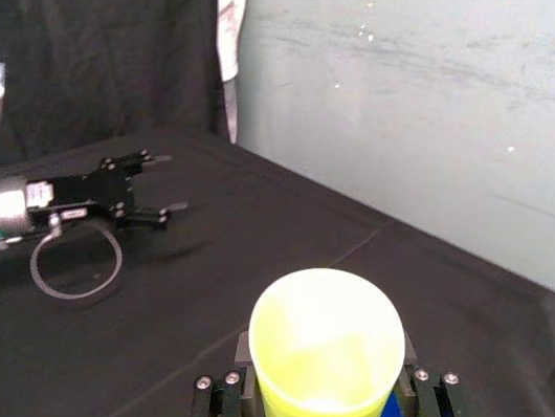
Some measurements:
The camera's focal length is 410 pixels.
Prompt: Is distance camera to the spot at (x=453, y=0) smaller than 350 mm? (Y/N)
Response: N.

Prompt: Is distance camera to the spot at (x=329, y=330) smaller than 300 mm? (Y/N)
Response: Y.

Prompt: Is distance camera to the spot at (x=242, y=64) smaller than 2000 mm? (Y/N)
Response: Y.

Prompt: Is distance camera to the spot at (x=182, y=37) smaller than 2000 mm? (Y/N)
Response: Y.

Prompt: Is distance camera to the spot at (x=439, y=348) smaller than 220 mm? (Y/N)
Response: N.

